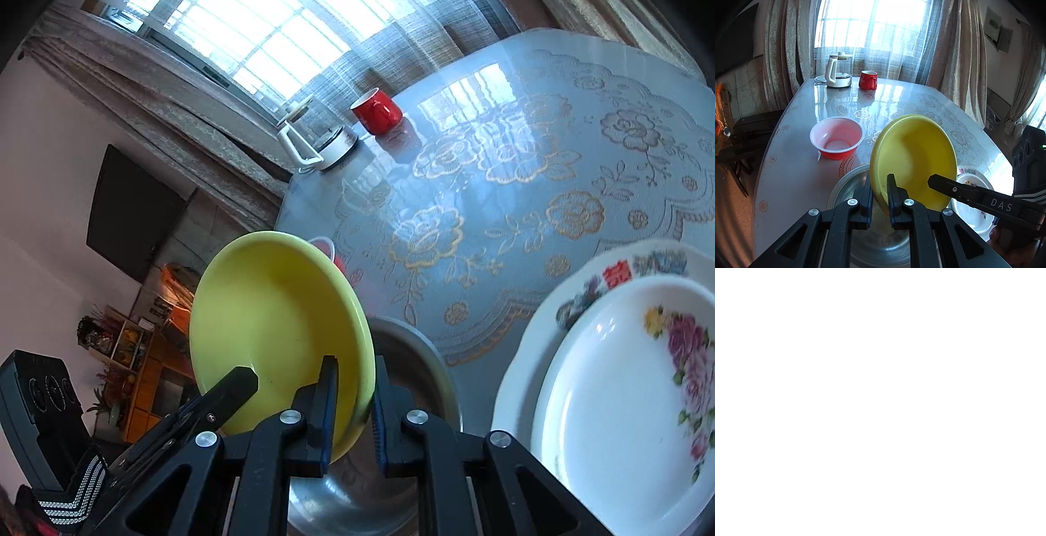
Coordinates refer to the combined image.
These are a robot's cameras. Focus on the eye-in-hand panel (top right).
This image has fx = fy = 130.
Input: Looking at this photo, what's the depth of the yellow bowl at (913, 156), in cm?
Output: 15.9 cm
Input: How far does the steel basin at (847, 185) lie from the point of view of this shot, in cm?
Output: 18.0 cm
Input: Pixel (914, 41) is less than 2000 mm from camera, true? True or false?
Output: true
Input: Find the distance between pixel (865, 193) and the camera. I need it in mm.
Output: 89 mm
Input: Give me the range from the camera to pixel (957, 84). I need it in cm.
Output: 89.1 cm
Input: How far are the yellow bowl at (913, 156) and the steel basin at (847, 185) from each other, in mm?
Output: 105 mm
